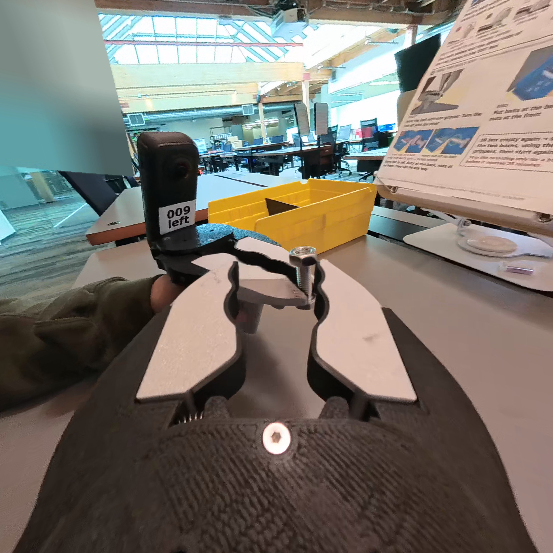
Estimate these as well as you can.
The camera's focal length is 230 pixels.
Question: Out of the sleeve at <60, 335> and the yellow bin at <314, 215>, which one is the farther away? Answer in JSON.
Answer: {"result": "yellow bin"}

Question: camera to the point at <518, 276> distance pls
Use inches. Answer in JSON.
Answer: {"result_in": 12.2}

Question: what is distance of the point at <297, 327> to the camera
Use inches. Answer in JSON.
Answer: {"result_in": 11.1}

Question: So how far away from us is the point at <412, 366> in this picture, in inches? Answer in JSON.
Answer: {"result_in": 2.7}

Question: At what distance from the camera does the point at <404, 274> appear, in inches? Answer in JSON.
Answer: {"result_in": 14.0}

